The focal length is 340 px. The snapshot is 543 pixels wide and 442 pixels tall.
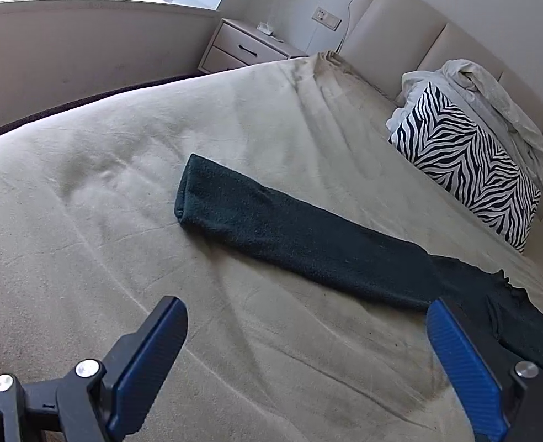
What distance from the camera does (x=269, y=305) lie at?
0.904ft

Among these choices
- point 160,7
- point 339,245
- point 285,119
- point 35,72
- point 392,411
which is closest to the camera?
point 392,411

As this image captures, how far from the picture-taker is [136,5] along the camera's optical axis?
1066mm

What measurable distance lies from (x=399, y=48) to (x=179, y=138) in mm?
1702

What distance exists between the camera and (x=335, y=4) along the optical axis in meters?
1.69

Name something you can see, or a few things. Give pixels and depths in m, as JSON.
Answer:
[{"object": "beige bedspread", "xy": [84, 175], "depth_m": 0.270}, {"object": "dark green sweater", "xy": [305, 241], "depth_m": 0.339}]

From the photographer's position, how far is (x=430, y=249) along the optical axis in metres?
0.52

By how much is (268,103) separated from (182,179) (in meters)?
0.36

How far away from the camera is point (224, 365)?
8.45 inches

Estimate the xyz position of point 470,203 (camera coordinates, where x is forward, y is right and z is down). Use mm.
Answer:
(911, 609, -48)

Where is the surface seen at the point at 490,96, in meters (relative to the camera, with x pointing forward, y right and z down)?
(0.947, 0.761, -0.434)

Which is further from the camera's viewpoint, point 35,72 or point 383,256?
point 35,72

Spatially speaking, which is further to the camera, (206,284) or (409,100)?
(409,100)

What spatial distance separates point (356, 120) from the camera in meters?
0.88

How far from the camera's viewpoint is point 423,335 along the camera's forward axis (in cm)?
34.1

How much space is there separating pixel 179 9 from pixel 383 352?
157.6cm

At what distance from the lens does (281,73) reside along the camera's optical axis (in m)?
0.86

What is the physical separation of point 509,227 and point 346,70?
1.18m
